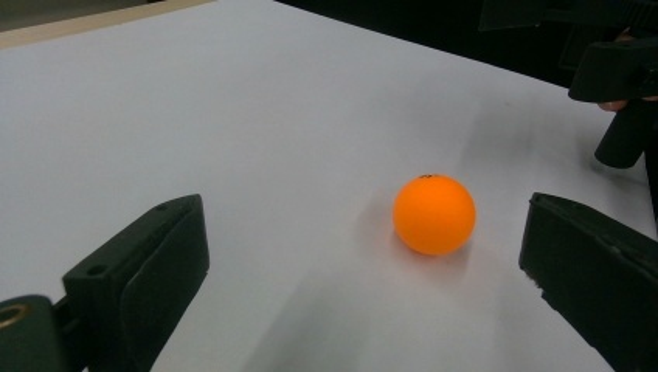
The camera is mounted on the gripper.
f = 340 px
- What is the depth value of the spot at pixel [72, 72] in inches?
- About 10.8 inches.
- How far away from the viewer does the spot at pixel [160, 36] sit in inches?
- About 13.6 inches.
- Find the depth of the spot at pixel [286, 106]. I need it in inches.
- About 10.8 inches.
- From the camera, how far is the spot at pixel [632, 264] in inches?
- About 2.2 inches.
